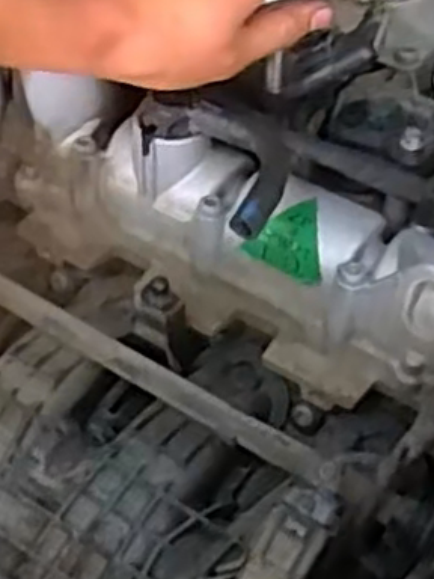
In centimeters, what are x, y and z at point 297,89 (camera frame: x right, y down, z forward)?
(4.4, -11.0, 53.0)

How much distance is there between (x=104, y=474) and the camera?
0.46 metres

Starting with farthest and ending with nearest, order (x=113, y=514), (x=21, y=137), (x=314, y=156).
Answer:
(x=21, y=137) → (x=314, y=156) → (x=113, y=514)

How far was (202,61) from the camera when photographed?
451 mm

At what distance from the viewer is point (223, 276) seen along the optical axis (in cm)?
52.2

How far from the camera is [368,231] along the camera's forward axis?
479 millimetres

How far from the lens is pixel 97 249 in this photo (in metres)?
0.55

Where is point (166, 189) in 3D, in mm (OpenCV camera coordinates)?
(-27, -53, 514)

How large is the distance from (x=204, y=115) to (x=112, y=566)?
22.3cm

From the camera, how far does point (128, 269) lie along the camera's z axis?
21.98 inches

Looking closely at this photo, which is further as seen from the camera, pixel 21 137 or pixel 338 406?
pixel 21 137

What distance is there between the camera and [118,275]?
56.0cm

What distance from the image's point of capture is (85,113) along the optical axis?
0.54 m

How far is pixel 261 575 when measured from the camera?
1.323 feet

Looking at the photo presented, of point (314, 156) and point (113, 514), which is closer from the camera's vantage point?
point (113, 514)

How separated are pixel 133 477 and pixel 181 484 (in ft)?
0.08

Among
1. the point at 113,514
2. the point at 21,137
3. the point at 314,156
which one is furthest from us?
the point at 21,137

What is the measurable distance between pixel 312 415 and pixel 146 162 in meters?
0.16

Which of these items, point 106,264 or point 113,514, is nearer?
point 113,514

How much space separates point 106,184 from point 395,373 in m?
0.19

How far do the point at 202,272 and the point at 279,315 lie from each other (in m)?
0.05

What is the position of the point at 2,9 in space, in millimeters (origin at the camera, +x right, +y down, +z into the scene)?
(-84, -110, 381)

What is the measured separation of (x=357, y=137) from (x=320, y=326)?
0.328ft
